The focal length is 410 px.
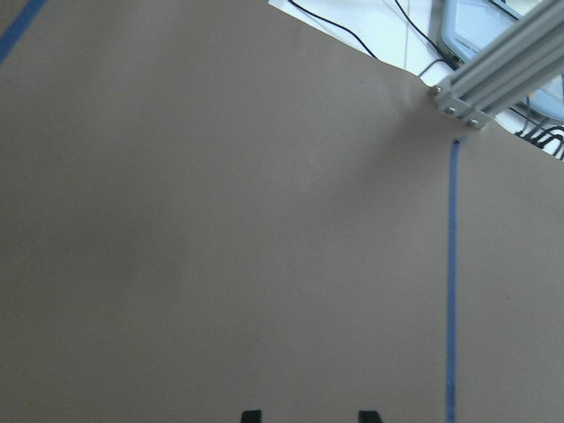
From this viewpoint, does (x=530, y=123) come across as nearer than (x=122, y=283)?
No

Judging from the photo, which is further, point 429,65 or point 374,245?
point 429,65

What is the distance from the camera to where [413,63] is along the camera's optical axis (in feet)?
2.108

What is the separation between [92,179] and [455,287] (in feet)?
1.031

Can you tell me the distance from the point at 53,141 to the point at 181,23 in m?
0.154

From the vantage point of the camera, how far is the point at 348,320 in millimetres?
316

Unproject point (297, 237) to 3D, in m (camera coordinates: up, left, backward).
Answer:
(-0.019, -0.012, -0.322)

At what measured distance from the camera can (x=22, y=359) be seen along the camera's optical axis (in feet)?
0.731

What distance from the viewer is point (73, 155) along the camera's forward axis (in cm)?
27.3

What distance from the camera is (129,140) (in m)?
0.293

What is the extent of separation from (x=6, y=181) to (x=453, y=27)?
0.681m

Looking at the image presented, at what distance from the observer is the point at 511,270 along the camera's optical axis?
0.413 metres

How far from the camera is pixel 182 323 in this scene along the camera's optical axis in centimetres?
26.4

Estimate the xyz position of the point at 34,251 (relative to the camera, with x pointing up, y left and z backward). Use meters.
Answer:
(-0.022, 0.148, -0.244)

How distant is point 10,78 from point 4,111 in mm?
26

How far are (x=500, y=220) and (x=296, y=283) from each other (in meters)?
0.258

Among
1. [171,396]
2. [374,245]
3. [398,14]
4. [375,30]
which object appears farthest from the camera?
[398,14]

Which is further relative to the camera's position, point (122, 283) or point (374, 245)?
point (374, 245)

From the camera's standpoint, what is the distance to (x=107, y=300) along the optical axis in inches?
9.88

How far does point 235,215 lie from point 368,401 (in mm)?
168

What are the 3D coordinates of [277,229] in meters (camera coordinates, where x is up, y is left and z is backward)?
(-0.012, 0.004, -0.317)

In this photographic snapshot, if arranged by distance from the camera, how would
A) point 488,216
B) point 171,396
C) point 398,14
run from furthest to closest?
point 398,14, point 488,216, point 171,396

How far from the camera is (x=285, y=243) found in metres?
0.316
